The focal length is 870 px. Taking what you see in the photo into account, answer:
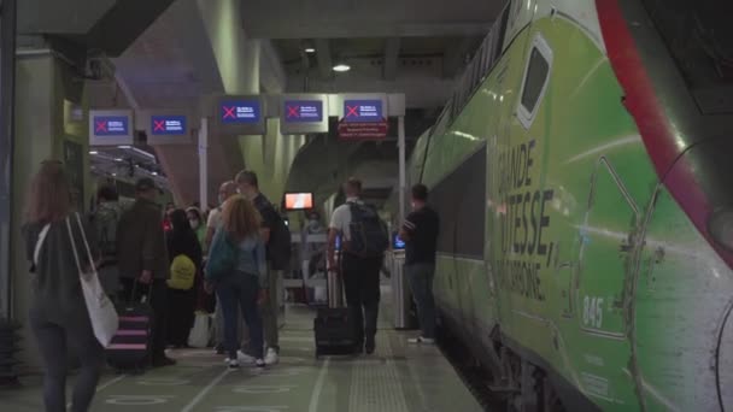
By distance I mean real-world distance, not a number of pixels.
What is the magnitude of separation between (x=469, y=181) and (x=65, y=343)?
3306 mm

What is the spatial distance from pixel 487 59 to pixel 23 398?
404 centimetres

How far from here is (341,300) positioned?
961 centimetres

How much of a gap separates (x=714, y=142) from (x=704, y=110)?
181 mm

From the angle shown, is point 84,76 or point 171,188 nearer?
point 84,76

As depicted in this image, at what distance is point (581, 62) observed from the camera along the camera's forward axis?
3.42 m

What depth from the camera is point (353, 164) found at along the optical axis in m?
41.1

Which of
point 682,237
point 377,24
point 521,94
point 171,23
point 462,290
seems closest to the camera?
point 682,237

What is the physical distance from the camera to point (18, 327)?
21.4 ft

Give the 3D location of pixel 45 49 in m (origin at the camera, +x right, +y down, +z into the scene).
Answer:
(-2.57, -1.25, 6.93)

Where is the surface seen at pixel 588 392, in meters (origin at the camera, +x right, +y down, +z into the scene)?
(0.84, 0.70, 3.26)

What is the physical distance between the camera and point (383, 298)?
62.6 feet

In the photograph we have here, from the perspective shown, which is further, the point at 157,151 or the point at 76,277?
the point at 157,151

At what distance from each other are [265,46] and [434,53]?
5.36 meters

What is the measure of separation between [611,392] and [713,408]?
0.55m

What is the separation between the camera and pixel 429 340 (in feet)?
30.4

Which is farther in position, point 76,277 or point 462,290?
point 462,290

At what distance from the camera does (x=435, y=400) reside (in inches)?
238

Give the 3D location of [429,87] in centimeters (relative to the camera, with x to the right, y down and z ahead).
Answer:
(179, -337, 2453)

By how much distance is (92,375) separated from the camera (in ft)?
14.8

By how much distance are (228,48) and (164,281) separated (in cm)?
897

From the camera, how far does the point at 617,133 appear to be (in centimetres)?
303

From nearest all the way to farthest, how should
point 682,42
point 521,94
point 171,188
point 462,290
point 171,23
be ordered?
1. point 682,42
2. point 521,94
3. point 462,290
4. point 171,23
5. point 171,188
